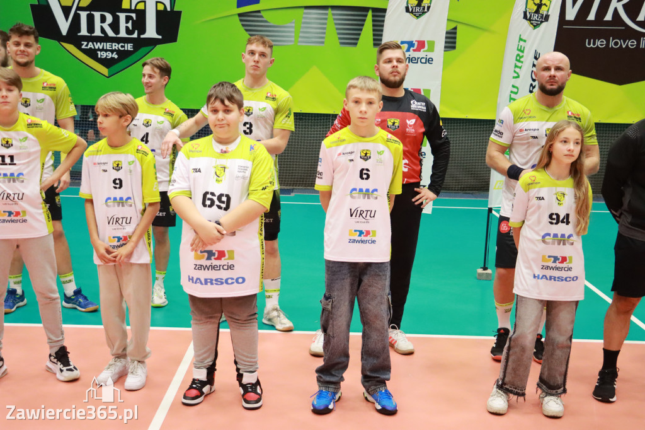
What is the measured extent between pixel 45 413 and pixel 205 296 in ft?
3.82

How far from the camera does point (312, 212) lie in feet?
29.1

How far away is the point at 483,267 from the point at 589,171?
2465 millimetres

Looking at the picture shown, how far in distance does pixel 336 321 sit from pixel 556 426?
1413 mm

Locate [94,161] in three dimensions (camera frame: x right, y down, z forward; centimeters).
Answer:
(-142, -33, 353)

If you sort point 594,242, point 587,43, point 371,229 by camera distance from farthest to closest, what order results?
point 587,43
point 594,242
point 371,229

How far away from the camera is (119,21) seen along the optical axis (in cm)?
960

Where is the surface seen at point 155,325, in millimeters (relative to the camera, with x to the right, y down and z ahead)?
(-1370, 909, 4676)

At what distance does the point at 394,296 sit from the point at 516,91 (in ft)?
9.68

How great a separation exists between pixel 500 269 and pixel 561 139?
1.27 m

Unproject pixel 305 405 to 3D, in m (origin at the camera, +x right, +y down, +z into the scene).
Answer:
(-0.11, 1.16, 3.48)

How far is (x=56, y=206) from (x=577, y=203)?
402 centimetres

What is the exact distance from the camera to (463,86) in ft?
32.2

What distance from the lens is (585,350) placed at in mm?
4398

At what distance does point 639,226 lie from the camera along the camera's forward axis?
11.8 ft

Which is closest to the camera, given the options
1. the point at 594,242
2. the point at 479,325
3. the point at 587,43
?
the point at 479,325

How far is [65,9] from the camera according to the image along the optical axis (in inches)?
374

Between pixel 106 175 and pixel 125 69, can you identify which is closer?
pixel 106 175

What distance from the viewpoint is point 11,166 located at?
3.51 metres

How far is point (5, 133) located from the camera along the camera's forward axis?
3482 millimetres

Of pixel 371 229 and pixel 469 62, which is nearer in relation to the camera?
pixel 371 229

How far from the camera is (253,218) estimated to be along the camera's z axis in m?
3.20

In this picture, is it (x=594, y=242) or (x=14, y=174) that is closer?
(x=14, y=174)
